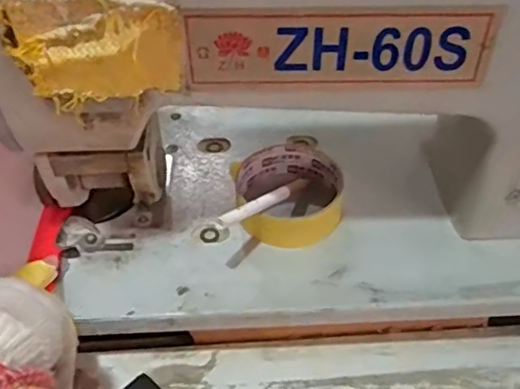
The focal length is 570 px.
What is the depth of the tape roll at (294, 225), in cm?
43.0
